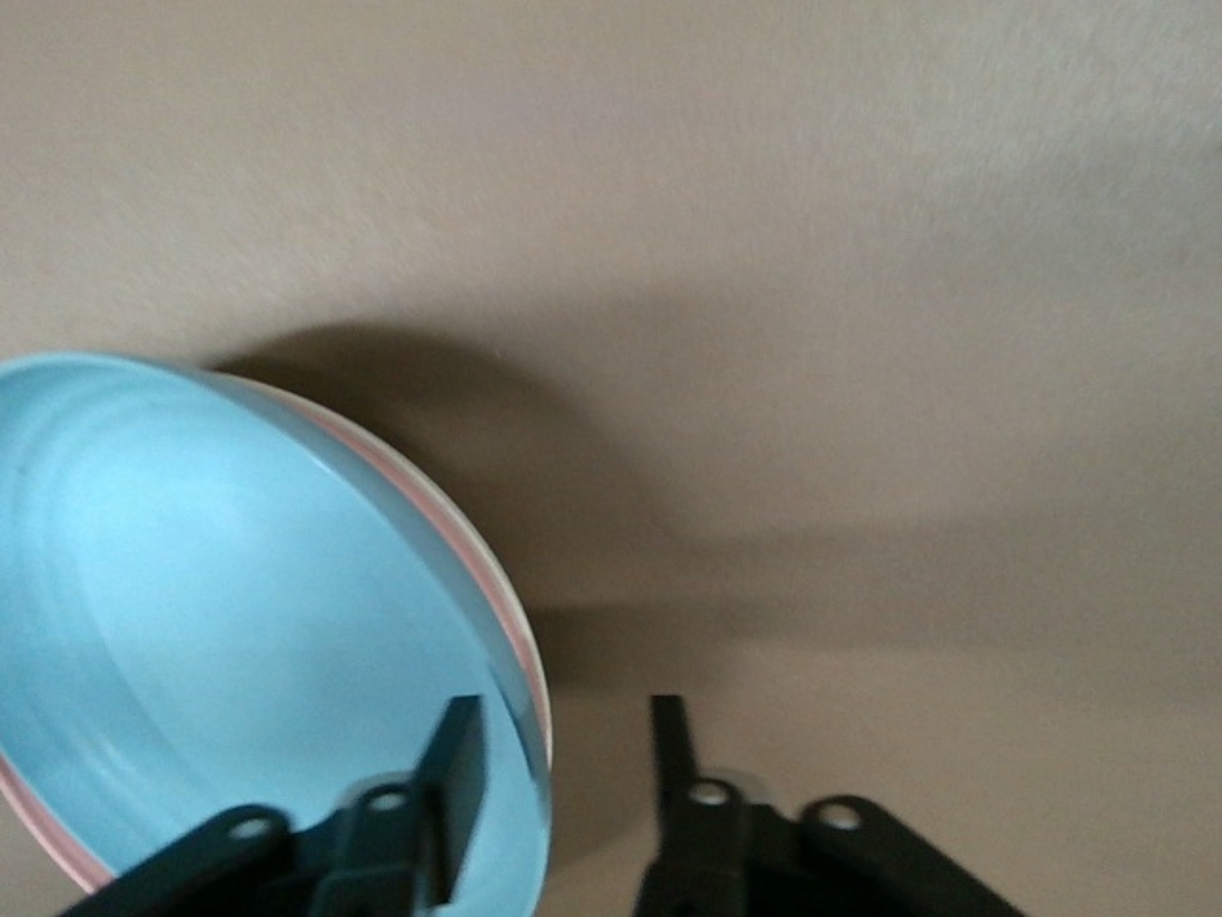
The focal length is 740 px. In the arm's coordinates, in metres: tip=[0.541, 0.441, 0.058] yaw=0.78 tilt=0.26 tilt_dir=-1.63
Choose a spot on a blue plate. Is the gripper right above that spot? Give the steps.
Blue plate: at (212, 612)
Going straight down, the gripper lands at: (611, 616)
Error right in the image ~ -0.110 m
Error up in the image ~ 0.004 m
Image right, in the arm's axes = (cos(yaw), sin(yaw)) = (cos(0.78), sin(0.78)) = (0.711, 0.703)
Image up, in the arm's axes = (-sin(yaw), cos(yaw)) = (-0.703, 0.711)
Move = error right * image right + error up * image up = -0.110 * (0.711, 0.703) + 0.004 * (-0.703, 0.711) = (-0.081, -0.074) m
Target = tip + move = (0.541, 0.441) + (-0.081, -0.074) = (0.460, 0.367) m
Length of the move = sqrt((-0.081)**2 + (-0.074)**2) = 0.110 m
Lined up (within 0.02 m)? 0.110 >= 0.02, so no
